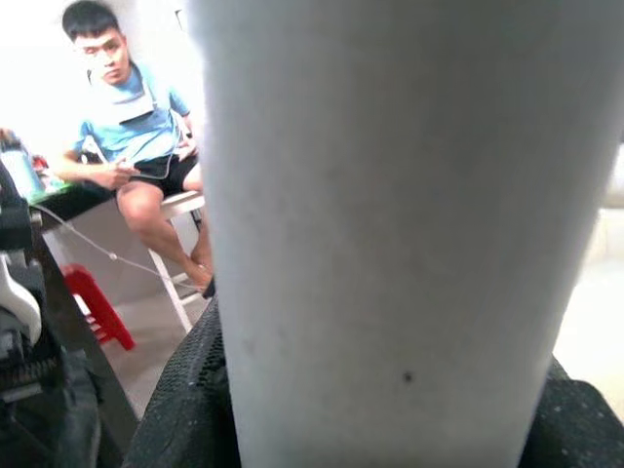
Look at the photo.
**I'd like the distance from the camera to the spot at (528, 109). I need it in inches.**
~1.7 inches

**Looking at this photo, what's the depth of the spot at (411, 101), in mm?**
~42 millimetres

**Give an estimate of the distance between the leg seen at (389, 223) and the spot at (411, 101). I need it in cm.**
~1.4 centimetres

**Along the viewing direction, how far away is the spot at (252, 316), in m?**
~0.059 metres

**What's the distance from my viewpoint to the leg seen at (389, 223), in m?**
~0.046 metres

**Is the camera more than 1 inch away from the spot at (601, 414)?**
yes

